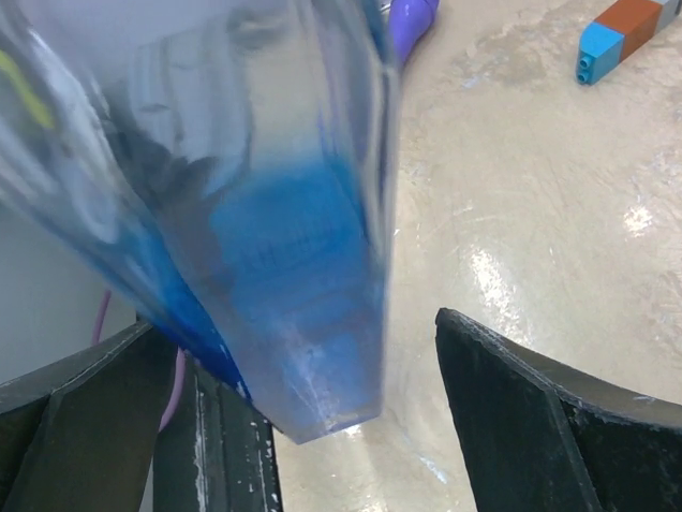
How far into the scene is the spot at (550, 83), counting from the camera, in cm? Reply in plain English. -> The camera is 43.7 centimetres from the spot at (550, 83).
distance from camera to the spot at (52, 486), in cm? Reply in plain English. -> The spot at (52, 486) sits about 7.0 centimetres away.
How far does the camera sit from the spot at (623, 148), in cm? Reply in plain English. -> That's 38.9 centimetres.
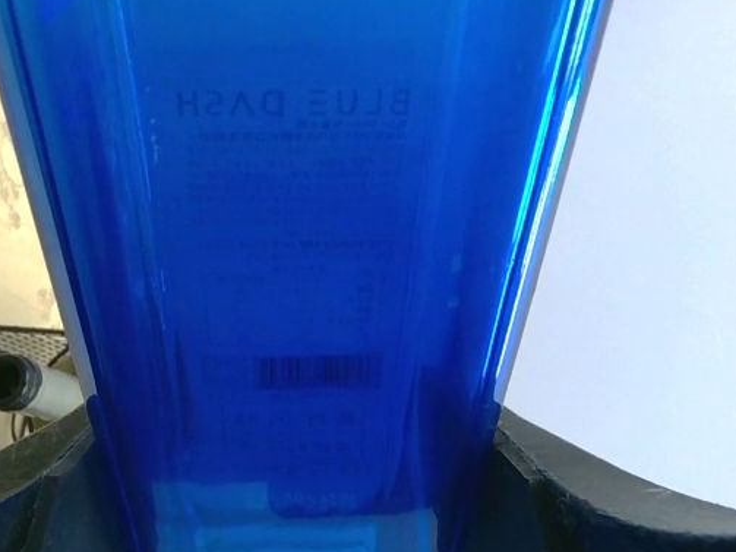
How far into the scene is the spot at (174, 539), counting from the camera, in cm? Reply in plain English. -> The camera is 9.1 centimetres from the spot at (174, 539).
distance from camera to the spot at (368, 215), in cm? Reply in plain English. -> The spot at (368, 215) sits about 6.9 centimetres away.
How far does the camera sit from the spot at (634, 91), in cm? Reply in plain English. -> That's 63.3 centimetres.
